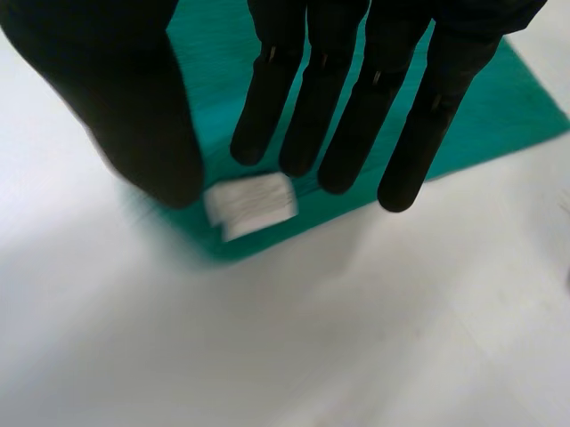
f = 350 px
The estimated distance from the white tag at [251, 202] to the towel at [499, 107] is 0.247m.
Based on the photo, the length of the white tag is estimated at 0.052m.
To fit around the white tag, the fingers should spread 0.030m.
The white tag has a depth from the camera of 0.188m.
